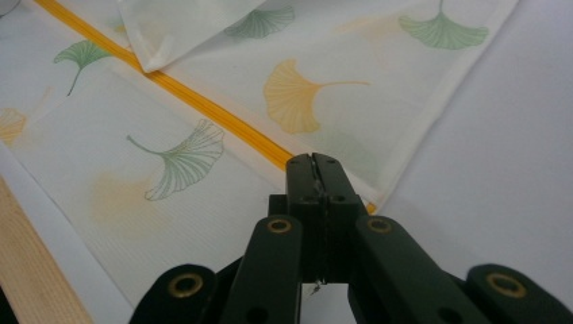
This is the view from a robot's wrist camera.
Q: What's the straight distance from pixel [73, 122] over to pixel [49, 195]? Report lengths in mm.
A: 51 mm
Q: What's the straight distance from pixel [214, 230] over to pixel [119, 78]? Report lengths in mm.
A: 136 mm
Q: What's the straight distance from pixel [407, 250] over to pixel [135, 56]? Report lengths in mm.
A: 218 mm
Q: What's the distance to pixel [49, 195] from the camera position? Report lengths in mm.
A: 163 mm
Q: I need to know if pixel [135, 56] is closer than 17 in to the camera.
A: Yes
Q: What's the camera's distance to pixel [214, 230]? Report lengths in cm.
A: 14.1 cm
